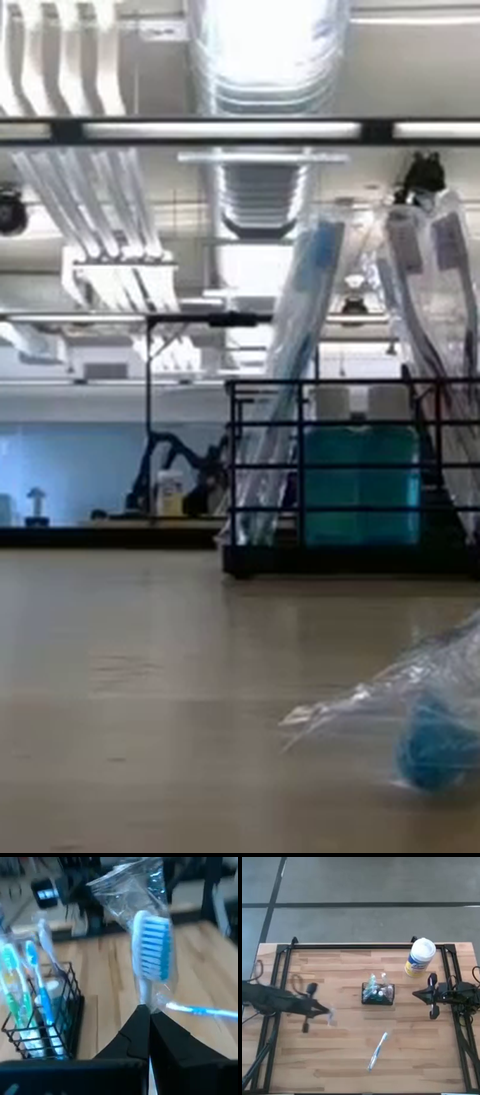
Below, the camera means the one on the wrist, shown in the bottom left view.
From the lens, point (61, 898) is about 0.46 m away.
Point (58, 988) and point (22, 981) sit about 0.08 m from each other.
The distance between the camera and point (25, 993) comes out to 0.29 m.
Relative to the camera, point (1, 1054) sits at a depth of 0.42 m.
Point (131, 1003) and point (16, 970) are 0.27 m apart.
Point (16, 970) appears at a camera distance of 0.29 m.
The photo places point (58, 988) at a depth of 0.36 m.
